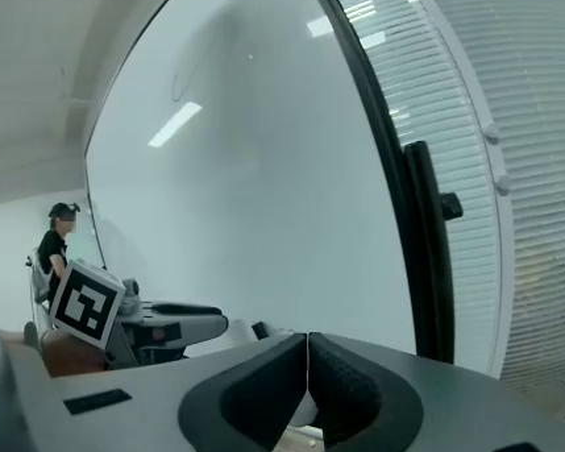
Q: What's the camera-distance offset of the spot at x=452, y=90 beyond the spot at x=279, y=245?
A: 2.2in
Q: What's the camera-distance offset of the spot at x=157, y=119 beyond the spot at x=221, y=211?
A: 2.6in
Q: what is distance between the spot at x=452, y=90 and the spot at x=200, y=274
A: 24.7in
